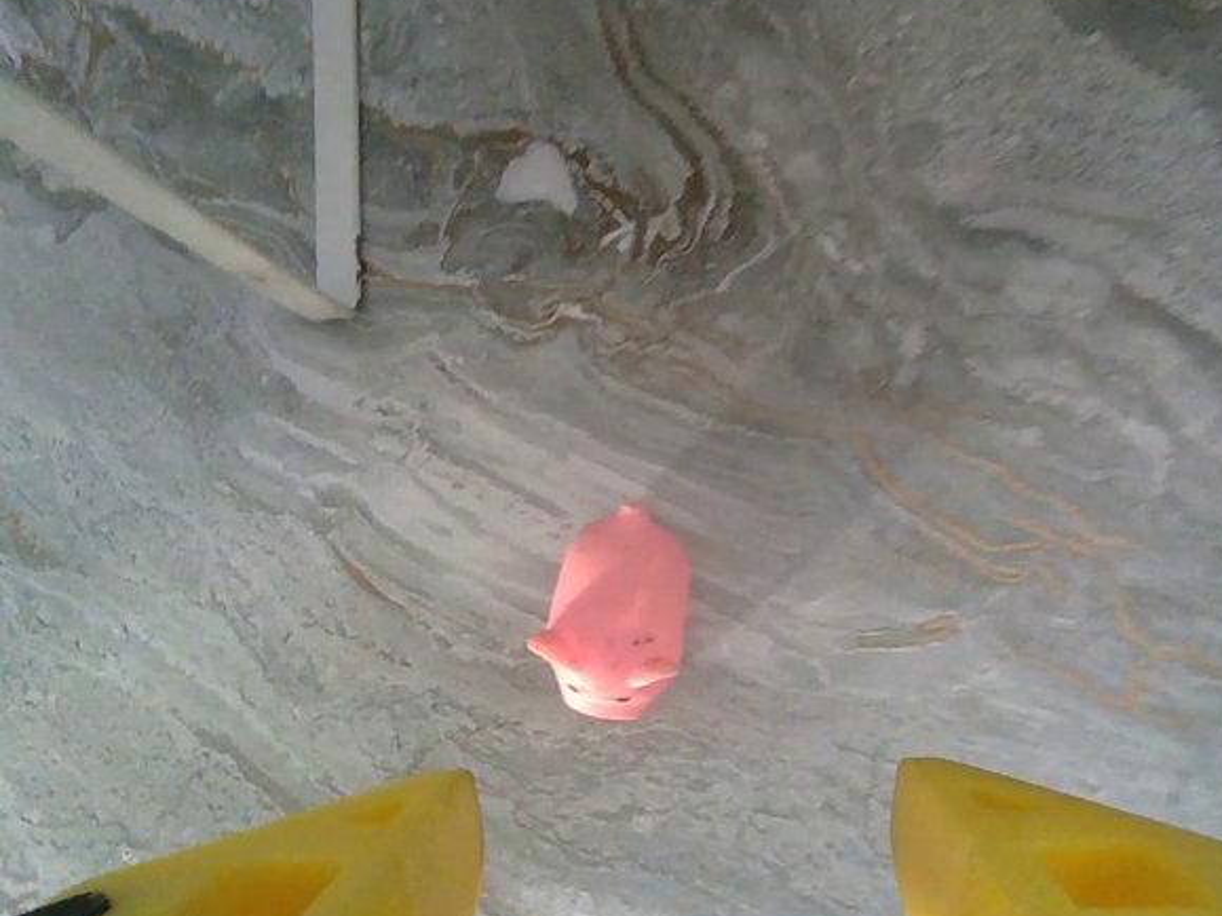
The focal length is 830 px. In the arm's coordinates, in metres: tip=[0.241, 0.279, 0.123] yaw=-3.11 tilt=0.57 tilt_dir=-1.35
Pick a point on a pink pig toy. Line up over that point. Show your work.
Pink pig toy: at (613, 644)
Going straight down, the gripper lands at: (737, 688)
Offset right in the picture ≈ -0.026 m
Offset up in the picture ≈ 0.012 m
Picture right, in the arm's axes = (cos(yaw), sin(yaw)) = (cos(-3.11), sin(-3.11)) = (-1.000, -0.032)
Picture up, in the arm's axes = (-sin(yaw), cos(yaw)) = (0.032, -1.000)
Move = offset right · picture right + offset up · picture up = -0.026 · (-1.000, -0.032) + 0.012 · (0.032, -1.000) = (0.026, -0.011) m
Target = tip + move = (0.241, 0.279) + (0.026, -0.011) = (0.267, 0.268) m
Length of the move = √(0.026² + (-0.011)²) = 0.028 m
Lined up before the move (within 0.02 m)? 0.028 ≥ 0.02, so no
